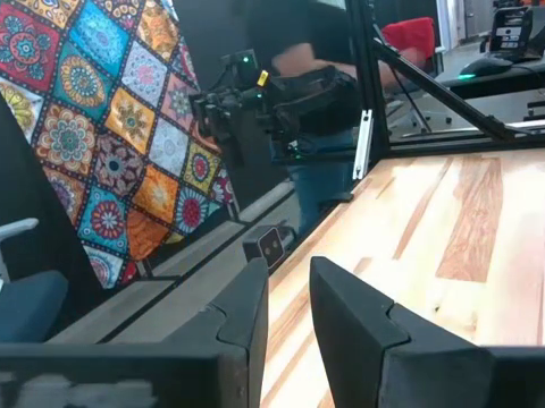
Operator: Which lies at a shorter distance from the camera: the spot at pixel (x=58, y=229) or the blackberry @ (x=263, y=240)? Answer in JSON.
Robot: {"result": null}
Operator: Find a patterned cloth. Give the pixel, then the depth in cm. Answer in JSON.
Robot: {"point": [106, 135], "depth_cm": 207}
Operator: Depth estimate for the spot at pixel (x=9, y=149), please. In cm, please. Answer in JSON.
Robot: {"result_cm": 162}
